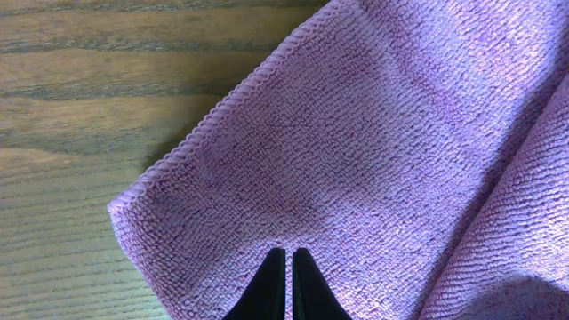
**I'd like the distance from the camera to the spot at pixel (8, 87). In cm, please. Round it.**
10 centimetres

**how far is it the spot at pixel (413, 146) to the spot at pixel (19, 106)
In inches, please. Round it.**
5 inches

